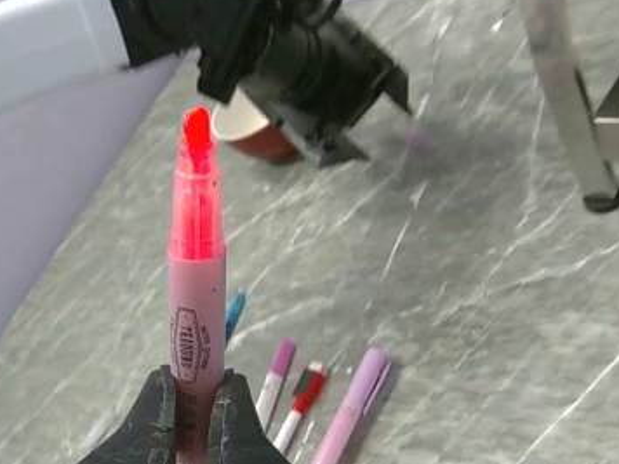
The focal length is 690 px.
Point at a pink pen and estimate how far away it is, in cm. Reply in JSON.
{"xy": [195, 265], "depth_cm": 12.2}
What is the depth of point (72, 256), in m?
0.853
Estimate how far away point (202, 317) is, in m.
0.127
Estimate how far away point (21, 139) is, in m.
0.880
